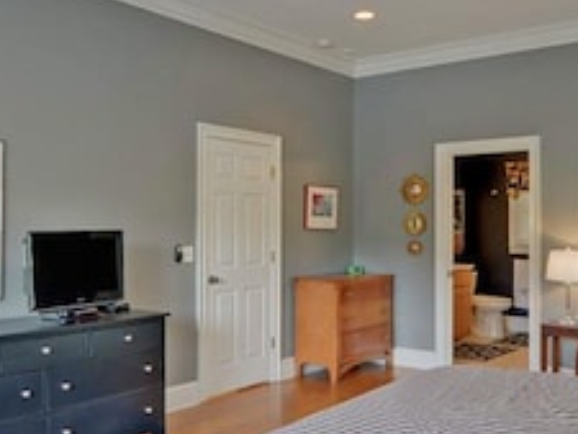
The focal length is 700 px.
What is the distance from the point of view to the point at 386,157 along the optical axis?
269 inches

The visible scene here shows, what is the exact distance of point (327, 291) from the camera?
5.98 metres

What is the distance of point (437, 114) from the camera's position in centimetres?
651

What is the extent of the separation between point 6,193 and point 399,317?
157 inches

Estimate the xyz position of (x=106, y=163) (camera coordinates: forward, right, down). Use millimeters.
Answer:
(4580, -1199, -344)

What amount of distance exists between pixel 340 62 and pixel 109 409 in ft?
13.4

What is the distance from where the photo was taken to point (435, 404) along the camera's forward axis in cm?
252

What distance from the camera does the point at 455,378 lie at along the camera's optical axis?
291cm

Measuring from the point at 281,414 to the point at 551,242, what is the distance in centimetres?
270

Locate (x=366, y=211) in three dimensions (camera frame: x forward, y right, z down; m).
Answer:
(6.98, 0.75, -0.03)

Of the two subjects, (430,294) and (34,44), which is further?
(430,294)

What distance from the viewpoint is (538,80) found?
5.97 metres

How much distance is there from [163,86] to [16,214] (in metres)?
1.50

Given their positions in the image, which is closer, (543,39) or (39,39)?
(39,39)

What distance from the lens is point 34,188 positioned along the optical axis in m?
4.13

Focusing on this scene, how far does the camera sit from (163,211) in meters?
4.97

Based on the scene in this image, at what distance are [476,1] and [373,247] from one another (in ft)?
8.58

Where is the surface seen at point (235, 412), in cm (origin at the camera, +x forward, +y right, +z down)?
(493, -39, 140)

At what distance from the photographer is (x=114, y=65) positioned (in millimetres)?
4652

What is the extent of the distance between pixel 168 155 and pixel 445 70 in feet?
9.29

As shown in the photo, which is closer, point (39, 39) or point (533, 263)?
point (39, 39)
